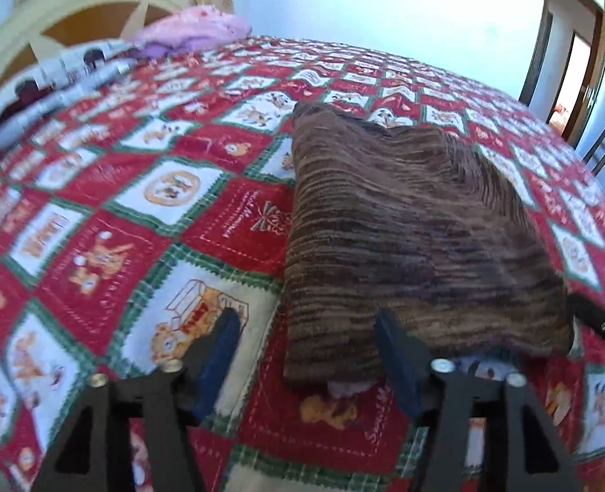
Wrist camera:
For the spot at [104, 85] and the spot at [300, 296], whose distance to the camera is larger?
spot at [104, 85]
Work out how far the spot at [286, 267] is from the camera's viewpoint. Give it in m. Leave out the unit.
0.131
Estimate the distance from the camera to the spot at [276, 179]. Give it in m. Leave out the unit.
0.219
Measure the spot at [104, 85] to the spot at [265, 87], straight line. Give it in m. Leave out the unit.
0.516
